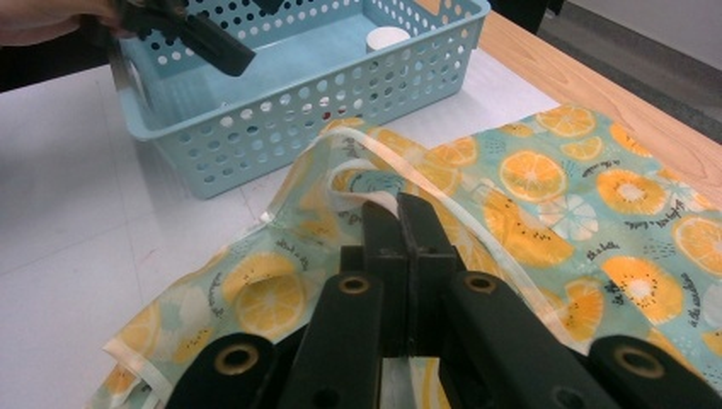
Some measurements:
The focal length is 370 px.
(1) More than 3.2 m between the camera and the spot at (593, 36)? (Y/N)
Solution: N
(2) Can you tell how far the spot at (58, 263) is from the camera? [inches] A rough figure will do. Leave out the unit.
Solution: 11
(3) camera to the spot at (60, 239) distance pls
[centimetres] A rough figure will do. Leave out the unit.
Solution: 29
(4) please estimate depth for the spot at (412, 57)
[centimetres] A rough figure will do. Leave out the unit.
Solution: 30
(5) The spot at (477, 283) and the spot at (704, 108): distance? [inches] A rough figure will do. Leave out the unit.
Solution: 66
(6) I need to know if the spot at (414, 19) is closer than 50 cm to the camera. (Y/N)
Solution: Y
